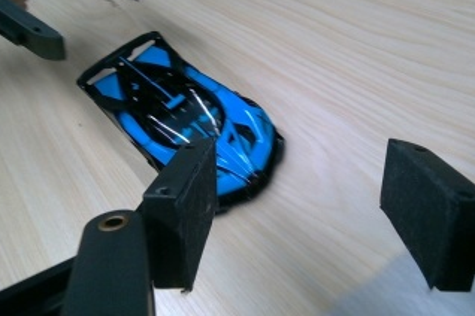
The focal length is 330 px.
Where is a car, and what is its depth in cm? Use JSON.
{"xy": [166, 103], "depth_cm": 19.7}
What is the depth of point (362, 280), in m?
0.144
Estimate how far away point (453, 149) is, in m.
0.177
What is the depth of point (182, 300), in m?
0.152
